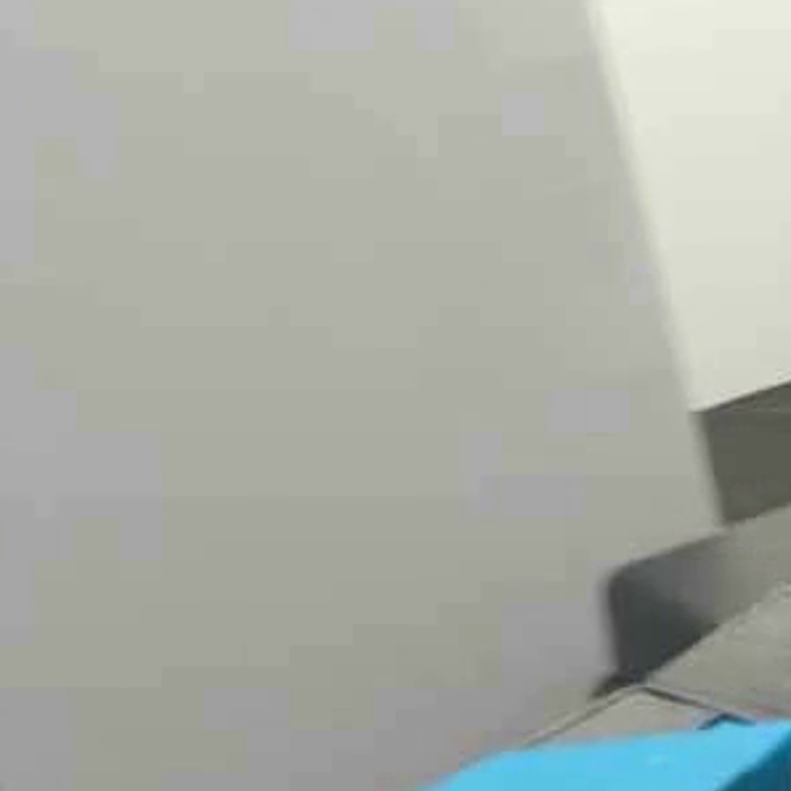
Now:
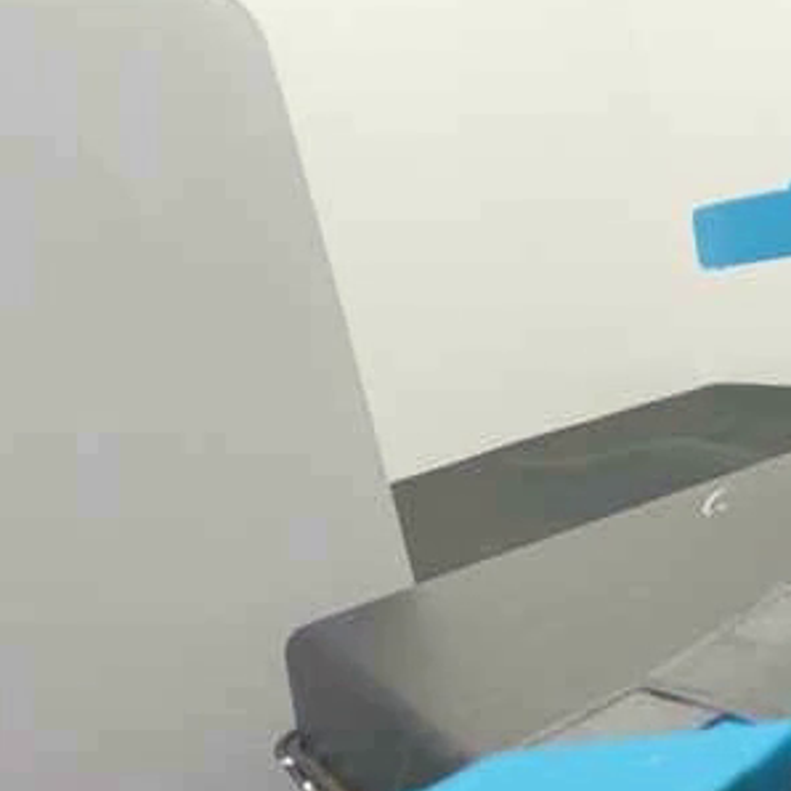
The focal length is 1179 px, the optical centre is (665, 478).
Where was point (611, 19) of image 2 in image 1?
out of view
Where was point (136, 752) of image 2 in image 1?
[445, 688]
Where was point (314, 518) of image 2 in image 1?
[616, 452]
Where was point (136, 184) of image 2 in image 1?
[447, 93]
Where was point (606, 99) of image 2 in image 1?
out of view
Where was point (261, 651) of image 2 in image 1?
[564, 589]
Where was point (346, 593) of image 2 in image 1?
[646, 531]
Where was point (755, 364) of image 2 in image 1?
out of view
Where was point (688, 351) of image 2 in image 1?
out of view
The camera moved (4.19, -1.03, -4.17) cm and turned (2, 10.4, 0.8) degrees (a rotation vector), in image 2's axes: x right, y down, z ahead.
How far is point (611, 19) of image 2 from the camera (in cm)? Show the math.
Match in image 1: out of view, so can't triangulate
Depth by eye ≈ 136.5 cm
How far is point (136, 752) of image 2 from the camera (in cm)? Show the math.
Match in image 1: (445, 688)
Lens distortion: too large to triangulate
Depth by eye ≈ 44.1 cm
